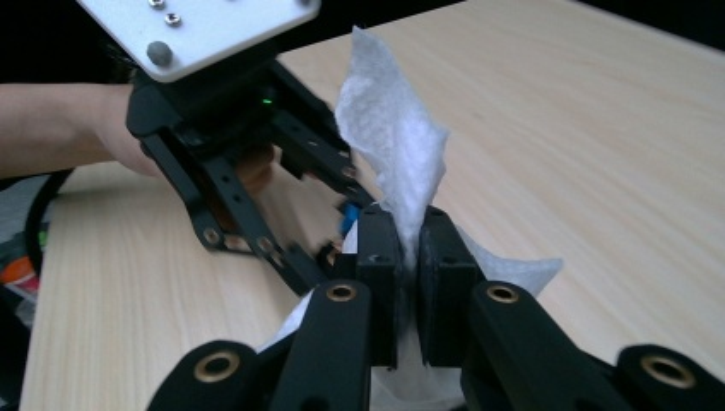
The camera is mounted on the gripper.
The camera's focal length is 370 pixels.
please estimate depth for the point at <684, 213>
In inches, please. Just the number.
9.1
please estimate depth for the point at <332, 47>
In inches, please. Just the number.
17.2
please estimate depth for the point at <660, 137>
In inches, please. Just the number.
11.0
please estimate depth for the point at <642, 136>
In inches, please. Just the number.
11.2
please estimate depth for the point at <190, 127>
In inches, please. Just the number.
6.2
please estimate depth for the point at <55, 382>
In inches, please. Just the number.
7.6
How distant is the point at <660, 137> from the point at <642, 136>? In inches, please. Just the number.
0.5
